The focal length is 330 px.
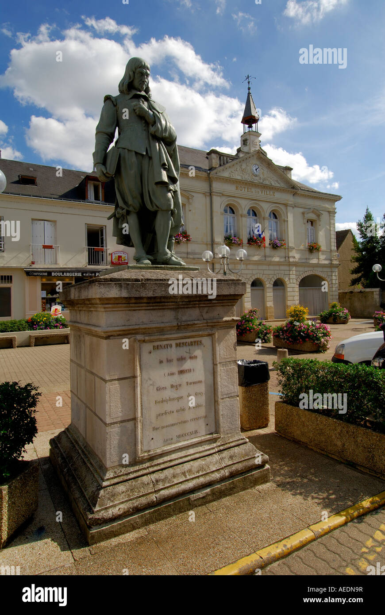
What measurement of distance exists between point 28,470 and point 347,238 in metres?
43.1

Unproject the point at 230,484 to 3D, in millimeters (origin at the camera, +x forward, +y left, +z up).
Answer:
(3215, -367, -1714)

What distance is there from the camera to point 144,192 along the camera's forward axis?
3.70 meters

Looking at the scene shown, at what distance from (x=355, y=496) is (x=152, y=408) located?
211 cm

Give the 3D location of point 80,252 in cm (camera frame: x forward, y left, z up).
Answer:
(2117, 713, 349)

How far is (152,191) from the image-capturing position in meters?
3.66

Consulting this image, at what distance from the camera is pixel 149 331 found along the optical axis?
3.06 meters

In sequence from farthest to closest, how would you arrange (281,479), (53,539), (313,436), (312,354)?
(312,354)
(313,436)
(281,479)
(53,539)

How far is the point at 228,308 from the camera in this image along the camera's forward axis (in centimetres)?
361

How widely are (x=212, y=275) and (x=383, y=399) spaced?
2.31 m

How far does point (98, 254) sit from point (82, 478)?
796 inches

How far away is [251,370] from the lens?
5.15 m

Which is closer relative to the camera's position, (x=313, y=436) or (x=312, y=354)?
(x=313, y=436)

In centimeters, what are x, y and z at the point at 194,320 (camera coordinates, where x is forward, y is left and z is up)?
(333, -2, -13)

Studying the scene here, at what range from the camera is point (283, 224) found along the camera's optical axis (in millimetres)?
27156

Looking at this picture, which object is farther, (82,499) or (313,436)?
(313,436)

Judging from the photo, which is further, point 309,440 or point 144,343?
point 309,440

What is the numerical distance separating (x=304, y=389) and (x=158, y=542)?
2.73 metres

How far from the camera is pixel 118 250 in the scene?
861 inches

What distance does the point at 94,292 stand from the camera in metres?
2.82

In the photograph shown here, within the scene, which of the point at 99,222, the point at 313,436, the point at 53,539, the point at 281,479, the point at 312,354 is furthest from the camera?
the point at 99,222

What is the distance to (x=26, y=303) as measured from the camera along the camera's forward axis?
19.6 meters

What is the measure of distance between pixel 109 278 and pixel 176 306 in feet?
2.41
